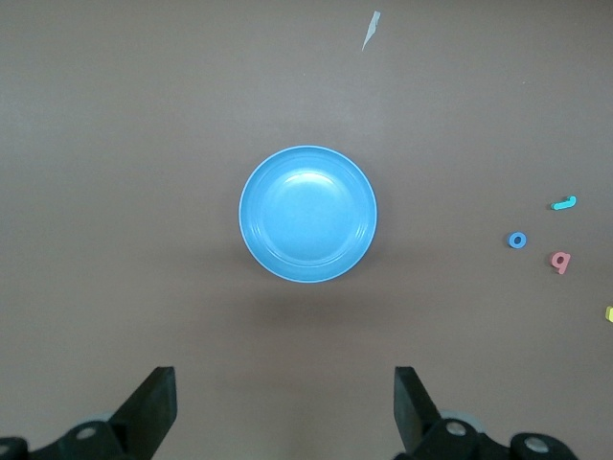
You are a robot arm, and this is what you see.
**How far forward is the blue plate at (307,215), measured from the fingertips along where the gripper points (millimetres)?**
391

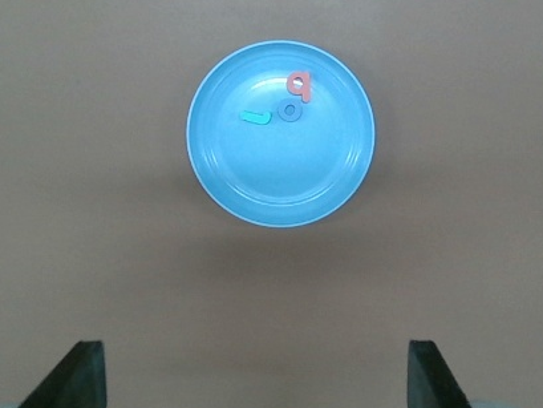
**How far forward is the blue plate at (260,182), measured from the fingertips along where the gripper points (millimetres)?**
403

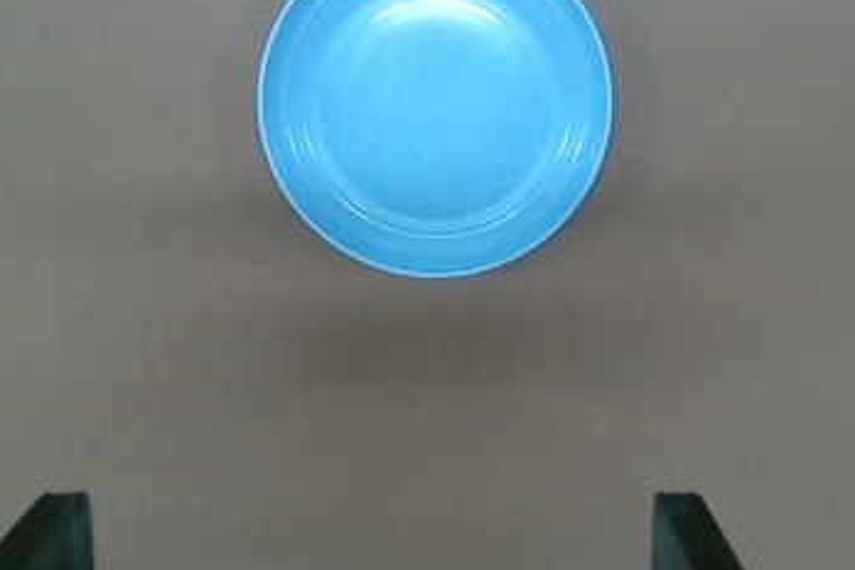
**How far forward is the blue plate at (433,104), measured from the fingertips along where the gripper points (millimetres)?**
391

